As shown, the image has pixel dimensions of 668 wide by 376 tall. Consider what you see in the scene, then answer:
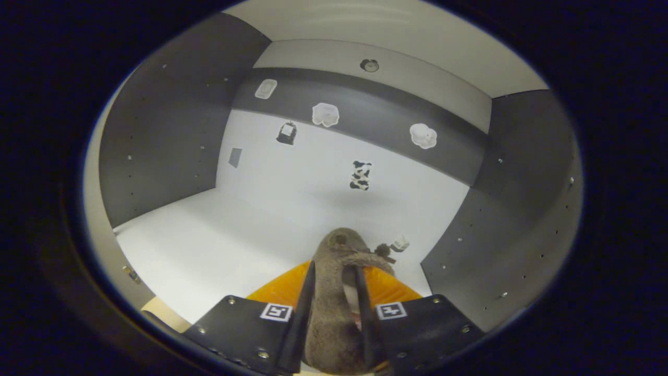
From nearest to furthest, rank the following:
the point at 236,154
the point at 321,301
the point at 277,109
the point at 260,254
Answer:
the point at 321,301, the point at 260,254, the point at 277,109, the point at 236,154

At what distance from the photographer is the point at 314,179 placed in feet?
0.95

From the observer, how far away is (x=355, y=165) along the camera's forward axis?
27.4 cm

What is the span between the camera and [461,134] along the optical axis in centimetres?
22.3

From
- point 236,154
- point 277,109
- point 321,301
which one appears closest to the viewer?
point 321,301

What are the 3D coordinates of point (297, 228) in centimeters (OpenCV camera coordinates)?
(-7.6, 8.2, 32.0)

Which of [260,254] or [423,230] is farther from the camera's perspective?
[423,230]

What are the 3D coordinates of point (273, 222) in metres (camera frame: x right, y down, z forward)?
(-0.124, 0.070, 0.313)

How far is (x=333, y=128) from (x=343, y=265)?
231mm

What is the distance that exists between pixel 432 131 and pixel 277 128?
27.4cm

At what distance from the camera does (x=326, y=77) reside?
229 mm

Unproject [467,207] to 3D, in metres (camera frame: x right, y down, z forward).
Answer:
(0.243, 0.031, 0.234)

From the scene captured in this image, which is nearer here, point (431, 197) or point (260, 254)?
point (260, 254)

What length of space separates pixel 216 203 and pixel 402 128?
39.6 cm

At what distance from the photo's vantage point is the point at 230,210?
11.70 inches

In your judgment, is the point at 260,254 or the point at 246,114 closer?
the point at 260,254

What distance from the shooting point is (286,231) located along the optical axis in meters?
0.30

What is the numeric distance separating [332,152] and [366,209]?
0.420ft

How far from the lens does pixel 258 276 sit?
176 millimetres

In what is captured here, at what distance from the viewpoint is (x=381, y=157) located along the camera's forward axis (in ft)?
0.87

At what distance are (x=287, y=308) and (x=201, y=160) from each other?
1.140 ft

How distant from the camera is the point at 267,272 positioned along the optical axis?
0.19m

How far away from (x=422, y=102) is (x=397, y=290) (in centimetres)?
30.3
